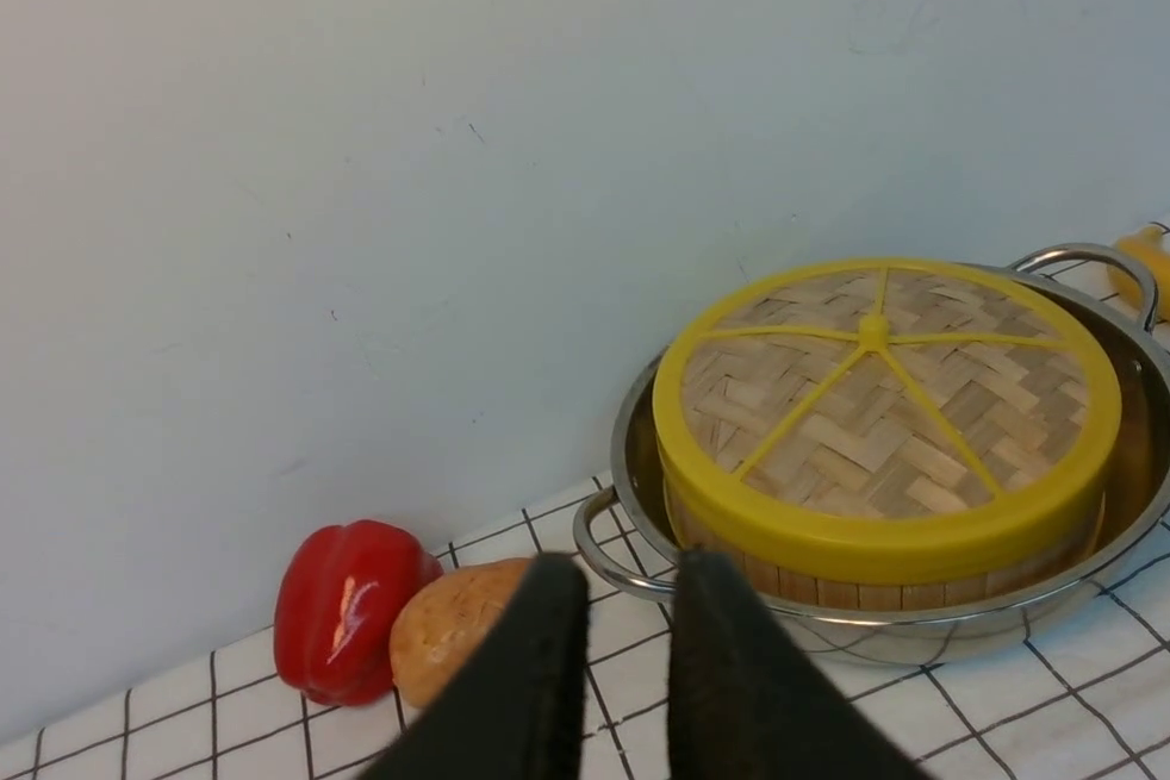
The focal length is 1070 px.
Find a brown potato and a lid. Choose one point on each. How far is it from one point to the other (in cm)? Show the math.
Brown potato: pixel (454, 609), depth ≈ 50.7 cm
Lid: pixel (889, 397), depth ≈ 50.0 cm
Difference in the image plane ≈ 22.6 cm
Depth difference = 50.7 − 50.0 = 0.7 cm
Straight-line distance = √(difference in the image plane² + depth difference²) = √(22.6² + 0.7²) = 22.6 cm
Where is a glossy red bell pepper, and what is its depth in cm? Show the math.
Location: (365, 567)
Edges: (308, 698), (385, 524)
Size in the image = √((385 − 308)² + (698 − 524)²) = 190 px
True size ≈ 9.0 cm
Depth = focal length × true size / size in the image = 1070 × 9.0 / 190 = 50.7 cm
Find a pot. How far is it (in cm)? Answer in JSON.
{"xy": [926, 635], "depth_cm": 44.1}
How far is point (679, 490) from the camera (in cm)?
50.6
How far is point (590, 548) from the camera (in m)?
0.500
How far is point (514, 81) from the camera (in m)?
0.526
